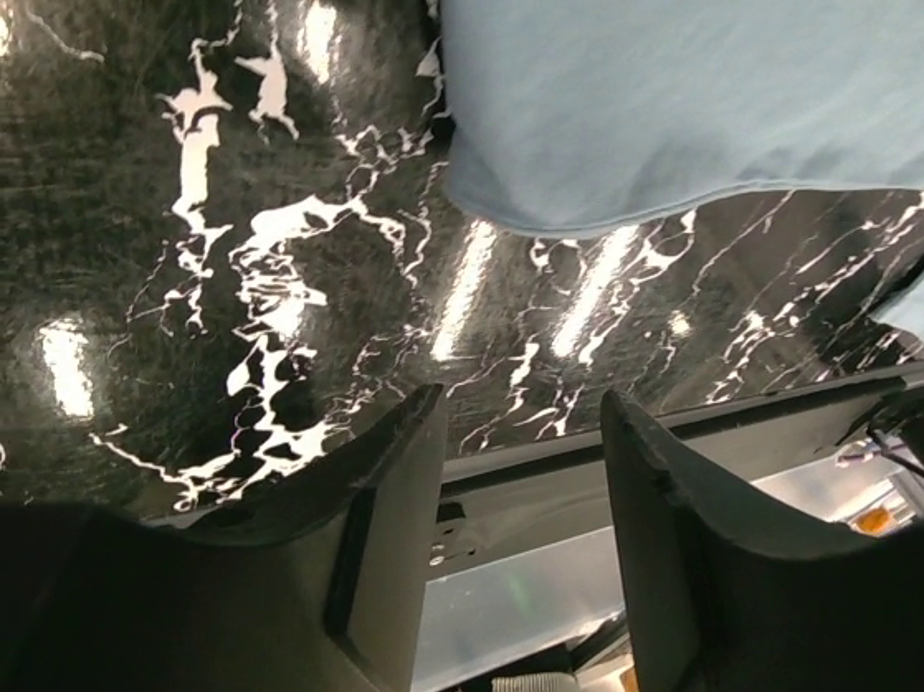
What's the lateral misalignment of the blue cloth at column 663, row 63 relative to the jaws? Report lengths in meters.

right 0.038

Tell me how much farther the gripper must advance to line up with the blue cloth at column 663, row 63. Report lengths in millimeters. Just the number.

89

